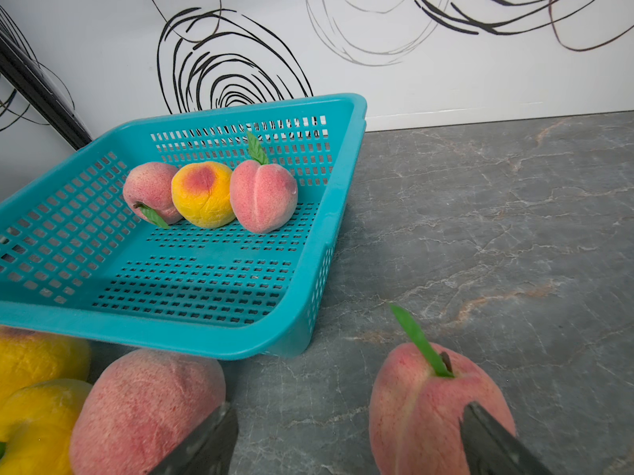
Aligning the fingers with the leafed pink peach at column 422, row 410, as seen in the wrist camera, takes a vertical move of 3.5 centimetres down.
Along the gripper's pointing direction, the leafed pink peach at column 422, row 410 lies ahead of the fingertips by 1.4 centimetres.
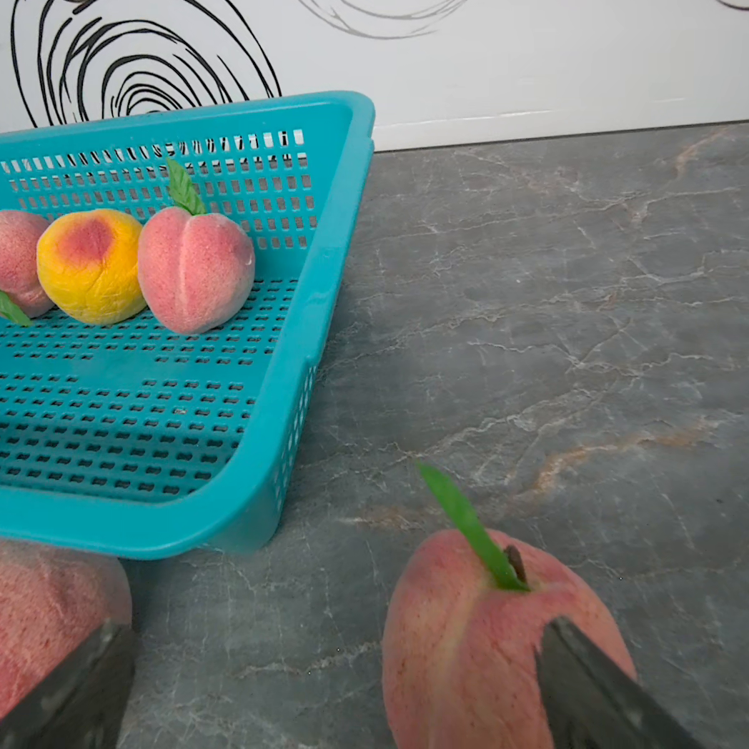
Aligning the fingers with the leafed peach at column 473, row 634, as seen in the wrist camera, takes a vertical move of 4.3 centimetres down.
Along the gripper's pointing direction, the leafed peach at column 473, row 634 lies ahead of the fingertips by 1.9 centimetres.
